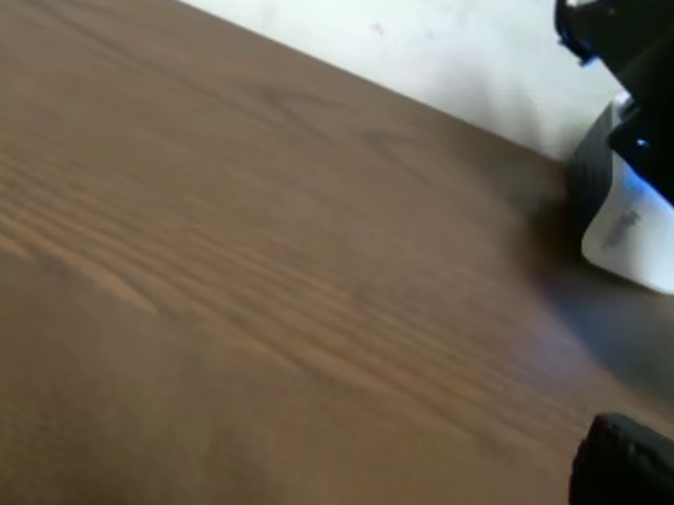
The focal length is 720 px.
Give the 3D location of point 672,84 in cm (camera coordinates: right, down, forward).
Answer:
(14.8, -7.6, 34.0)

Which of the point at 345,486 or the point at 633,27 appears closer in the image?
the point at 345,486

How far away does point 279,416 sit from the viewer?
309 millimetres

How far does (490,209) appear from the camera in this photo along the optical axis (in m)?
0.523

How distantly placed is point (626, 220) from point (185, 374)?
32.7 cm

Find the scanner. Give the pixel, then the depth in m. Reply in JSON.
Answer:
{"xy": [650, 231], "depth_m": 0.498}

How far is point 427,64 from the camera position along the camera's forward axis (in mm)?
601

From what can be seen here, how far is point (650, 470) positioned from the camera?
0.085 metres

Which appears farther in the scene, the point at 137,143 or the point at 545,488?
the point at 137,143

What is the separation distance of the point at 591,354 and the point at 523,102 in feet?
0.821

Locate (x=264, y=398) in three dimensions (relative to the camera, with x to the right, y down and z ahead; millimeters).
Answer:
(-32, 63, 312)

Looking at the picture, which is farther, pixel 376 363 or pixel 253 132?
pixel 253 132

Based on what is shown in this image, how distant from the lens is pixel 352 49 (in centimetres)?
59.8

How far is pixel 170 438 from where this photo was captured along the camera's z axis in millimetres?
276

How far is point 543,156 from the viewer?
63.1cm

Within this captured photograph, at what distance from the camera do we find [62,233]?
0.329 meters

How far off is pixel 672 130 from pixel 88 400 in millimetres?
278

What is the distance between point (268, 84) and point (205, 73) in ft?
0.170
